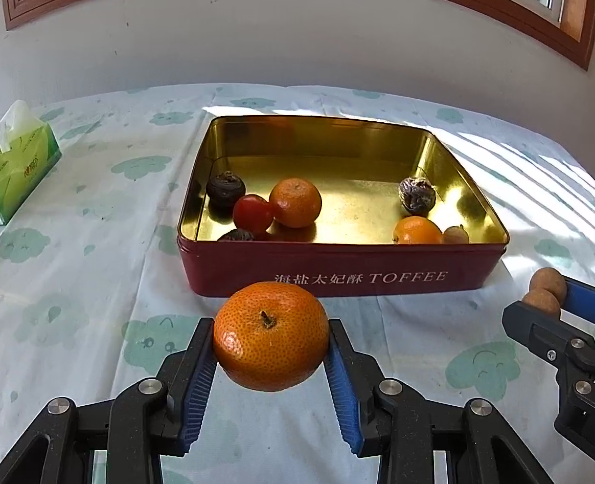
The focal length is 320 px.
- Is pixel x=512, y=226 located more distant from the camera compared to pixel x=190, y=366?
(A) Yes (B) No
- A
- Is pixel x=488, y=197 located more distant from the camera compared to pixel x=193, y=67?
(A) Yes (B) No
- B
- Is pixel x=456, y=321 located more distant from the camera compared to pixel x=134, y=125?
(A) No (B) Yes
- A
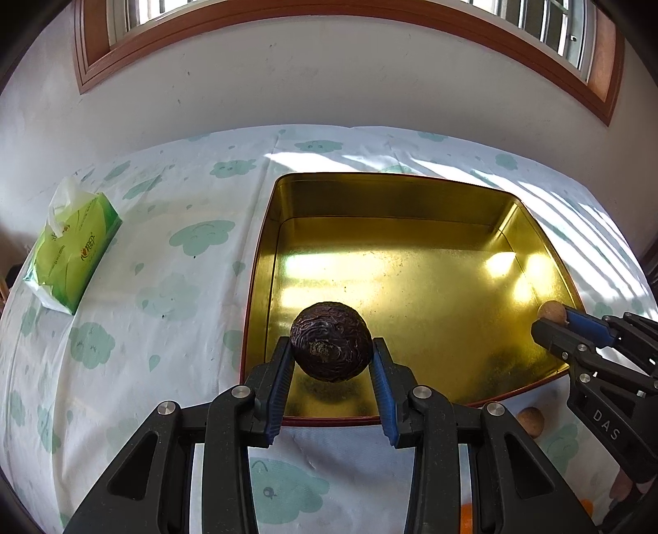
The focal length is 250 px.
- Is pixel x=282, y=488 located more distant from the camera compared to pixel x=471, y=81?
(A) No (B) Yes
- A
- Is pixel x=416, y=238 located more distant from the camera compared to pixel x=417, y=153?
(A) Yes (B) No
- B
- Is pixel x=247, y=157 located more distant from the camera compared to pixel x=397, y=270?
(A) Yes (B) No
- A
